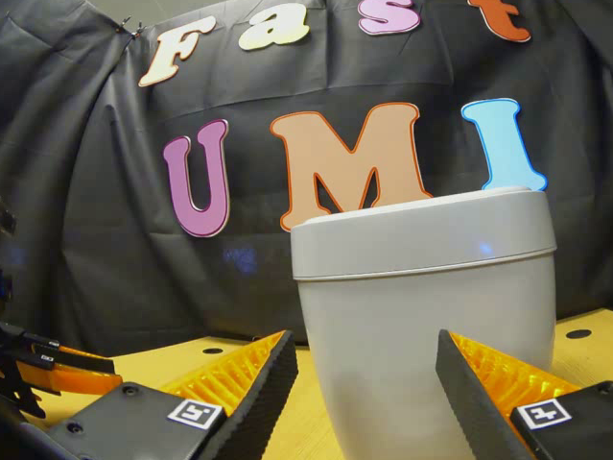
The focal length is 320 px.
**What distance is the garbage bin located at (425, 329) from the camera at in centimetres? Just the number.**
17.8

**I'm wondering how far the point at (426, 45) is from the point at (476, 170). Answer in centimetres. Just the number.**
42.4

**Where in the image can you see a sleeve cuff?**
not in the image

